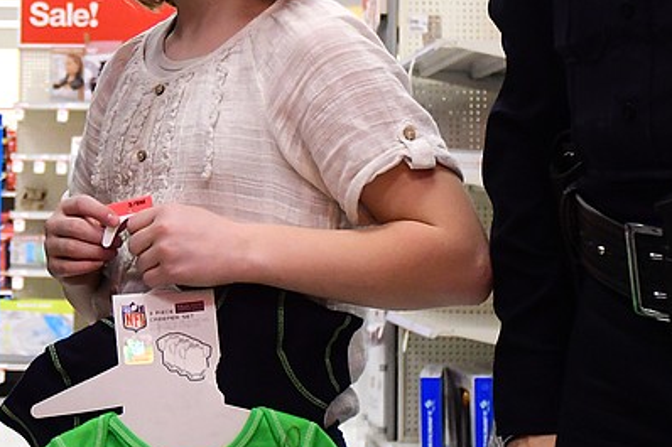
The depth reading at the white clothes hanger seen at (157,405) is five feet.
